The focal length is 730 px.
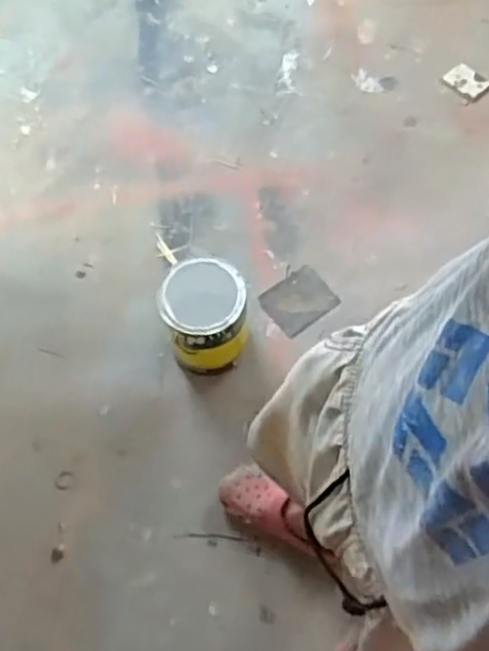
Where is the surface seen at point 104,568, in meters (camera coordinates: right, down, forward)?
(-0.261, 0.450, 1.347)

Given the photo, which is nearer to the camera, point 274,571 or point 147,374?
point 274,571

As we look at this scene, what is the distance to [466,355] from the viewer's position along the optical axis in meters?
0.378

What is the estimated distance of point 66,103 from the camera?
77.83 inches

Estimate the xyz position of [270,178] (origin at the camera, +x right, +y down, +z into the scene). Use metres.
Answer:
(0.061, -0.351, 1.731)

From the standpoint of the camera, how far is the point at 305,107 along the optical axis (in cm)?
182.8

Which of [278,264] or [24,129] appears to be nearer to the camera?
[278,264]

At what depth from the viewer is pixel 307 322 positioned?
156.9 cm

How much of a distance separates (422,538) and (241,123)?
1574mm

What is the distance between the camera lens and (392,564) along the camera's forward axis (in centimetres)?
43.5

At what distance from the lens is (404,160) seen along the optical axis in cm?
176.0

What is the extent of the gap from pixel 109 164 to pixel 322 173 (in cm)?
51.6

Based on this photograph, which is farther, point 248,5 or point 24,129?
point 248,5

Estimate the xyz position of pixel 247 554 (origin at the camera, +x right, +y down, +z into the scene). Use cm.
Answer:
(0.4, 41.9, 134.5)

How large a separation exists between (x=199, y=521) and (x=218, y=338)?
1.149 feet

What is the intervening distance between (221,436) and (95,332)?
363 mm

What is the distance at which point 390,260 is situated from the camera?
161.8cm

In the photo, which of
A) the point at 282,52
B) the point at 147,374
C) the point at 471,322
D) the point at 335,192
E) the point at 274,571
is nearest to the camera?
the point at 471,322

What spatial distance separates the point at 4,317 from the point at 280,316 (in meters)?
0.599

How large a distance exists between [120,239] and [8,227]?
0.874 ft

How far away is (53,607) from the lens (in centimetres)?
132.4

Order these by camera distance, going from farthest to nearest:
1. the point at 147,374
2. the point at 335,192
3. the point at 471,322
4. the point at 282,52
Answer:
the point at 282,52
the point at 335,192
the point at 147,374
the point at 471,322

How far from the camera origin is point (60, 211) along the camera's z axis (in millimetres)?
1695
